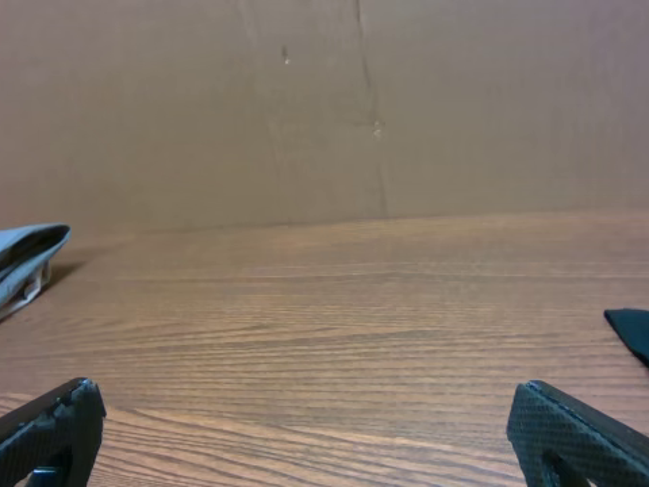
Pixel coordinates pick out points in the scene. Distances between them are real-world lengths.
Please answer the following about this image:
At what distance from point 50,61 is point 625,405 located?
31.00 inches

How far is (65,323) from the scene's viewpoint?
515 mm

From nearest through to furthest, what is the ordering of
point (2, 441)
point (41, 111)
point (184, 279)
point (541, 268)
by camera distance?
1. point (2, 441)
2. point (541, 268)
3. point (184, 279)
4. point (41, 111)

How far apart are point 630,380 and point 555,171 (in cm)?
30.0

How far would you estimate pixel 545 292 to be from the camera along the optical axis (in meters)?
0.421

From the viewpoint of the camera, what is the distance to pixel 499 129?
53.4 cm

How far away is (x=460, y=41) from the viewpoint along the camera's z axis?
496 millimetres

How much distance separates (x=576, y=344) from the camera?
355mm

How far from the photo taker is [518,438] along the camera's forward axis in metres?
0.095

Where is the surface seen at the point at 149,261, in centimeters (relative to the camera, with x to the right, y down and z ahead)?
(-26.0, 2.7, 64.0)

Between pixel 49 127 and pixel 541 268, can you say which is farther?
pixel 49 127

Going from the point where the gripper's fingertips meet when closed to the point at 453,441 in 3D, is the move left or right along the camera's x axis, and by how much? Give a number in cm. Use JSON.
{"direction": "right", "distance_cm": 8.9}

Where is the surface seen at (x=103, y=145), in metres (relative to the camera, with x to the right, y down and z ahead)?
(-0.353, -0.156, 0.682)

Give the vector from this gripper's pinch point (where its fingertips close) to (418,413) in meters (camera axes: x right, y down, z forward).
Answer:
(0.072, 0.088, 0.223)

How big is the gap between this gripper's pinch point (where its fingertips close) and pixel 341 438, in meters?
0.236

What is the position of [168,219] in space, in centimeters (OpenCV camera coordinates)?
(-26.3, -4.0, 72.6)

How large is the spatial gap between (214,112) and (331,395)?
0.433 m

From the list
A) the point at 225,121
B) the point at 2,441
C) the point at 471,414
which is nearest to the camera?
the point at 2,441

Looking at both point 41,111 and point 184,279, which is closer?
point 184,279

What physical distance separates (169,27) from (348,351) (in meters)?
0.472

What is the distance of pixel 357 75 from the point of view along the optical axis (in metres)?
0.541

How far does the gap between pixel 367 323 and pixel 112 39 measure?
20.34 inches

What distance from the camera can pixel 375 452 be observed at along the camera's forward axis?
0.965 ft

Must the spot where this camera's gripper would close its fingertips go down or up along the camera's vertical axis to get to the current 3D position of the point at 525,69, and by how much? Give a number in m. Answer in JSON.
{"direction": "up", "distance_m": 0.228}

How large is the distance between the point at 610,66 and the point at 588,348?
1.027 feet

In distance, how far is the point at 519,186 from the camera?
0.562m

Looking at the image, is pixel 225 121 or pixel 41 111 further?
pixel 41 111
